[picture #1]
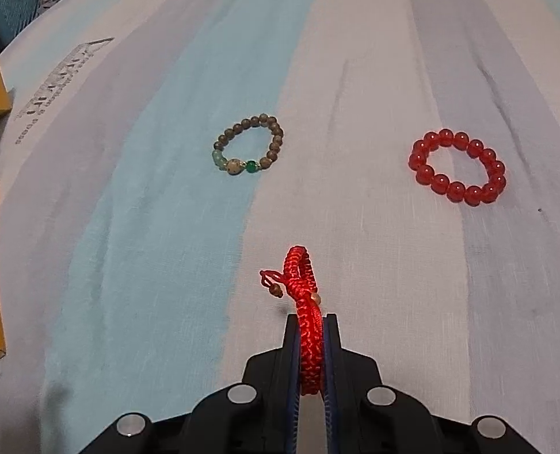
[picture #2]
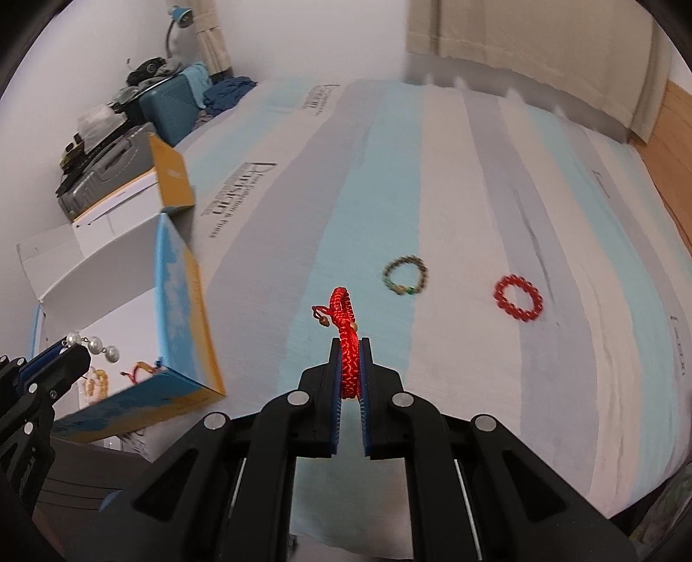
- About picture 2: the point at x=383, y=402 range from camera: 0.08m
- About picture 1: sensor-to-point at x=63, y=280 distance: 0.25m
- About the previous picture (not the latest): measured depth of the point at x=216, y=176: 0.28m
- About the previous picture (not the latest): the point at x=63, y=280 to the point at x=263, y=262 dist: 0.17m
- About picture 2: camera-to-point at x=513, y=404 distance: 0.25m
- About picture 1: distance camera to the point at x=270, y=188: 0.26m
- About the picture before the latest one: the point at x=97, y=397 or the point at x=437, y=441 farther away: the point at x=97, y=397
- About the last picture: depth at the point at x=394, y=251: 0.39m
